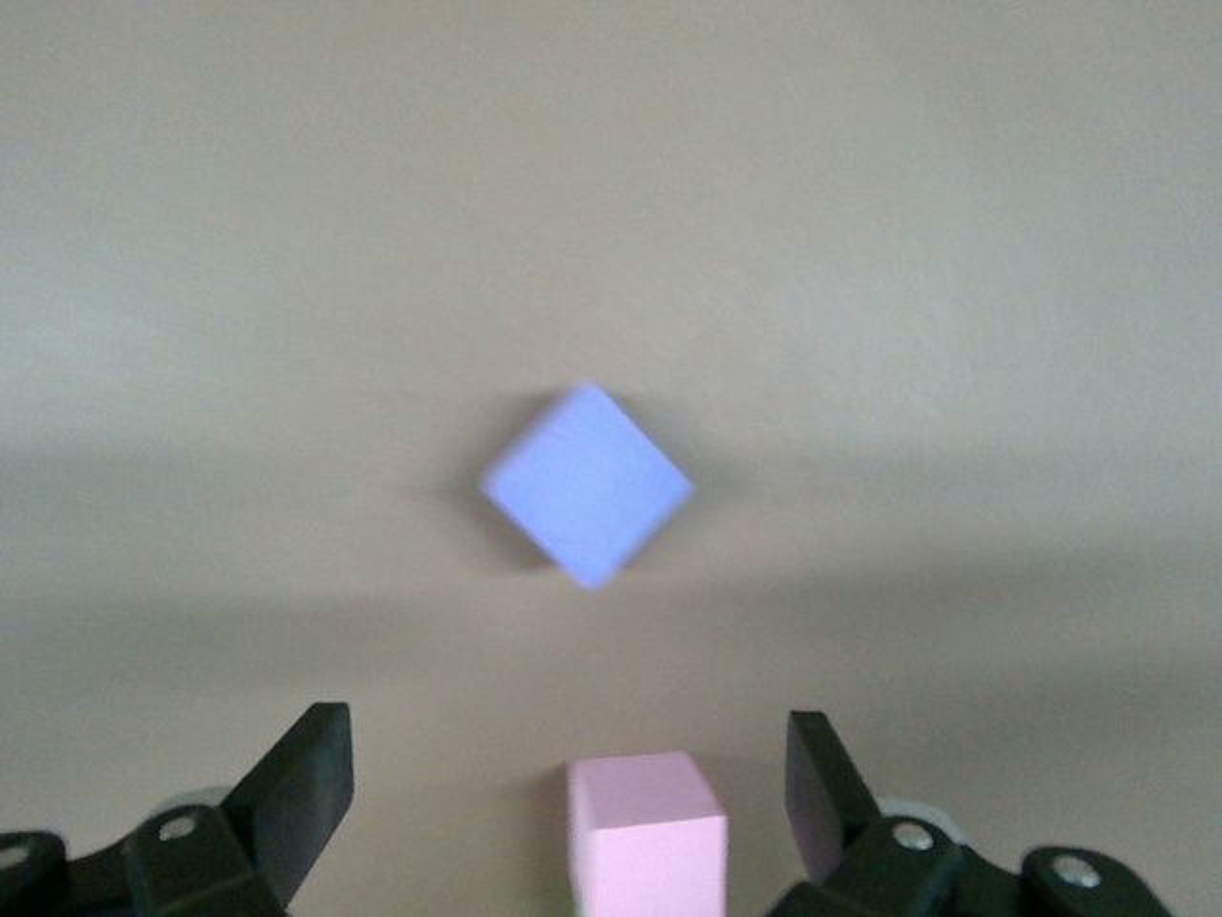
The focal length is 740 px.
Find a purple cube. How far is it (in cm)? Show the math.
Position in the image: (589, 486)
Opposite edges: (533, 540), (642, 430)
Size in pixels = √((642 − 533)² + (540 − 430)²) = 155 px
True size ≈ 6.2 cm
Depth = focal length × true size / size in pixels = 740 × 6.2 / 155 = 29.6 cm
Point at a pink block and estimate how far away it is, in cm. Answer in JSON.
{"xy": [648, 835], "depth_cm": 31.4}
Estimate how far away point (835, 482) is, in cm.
37.9
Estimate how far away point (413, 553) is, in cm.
34.7
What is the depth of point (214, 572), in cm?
33.2
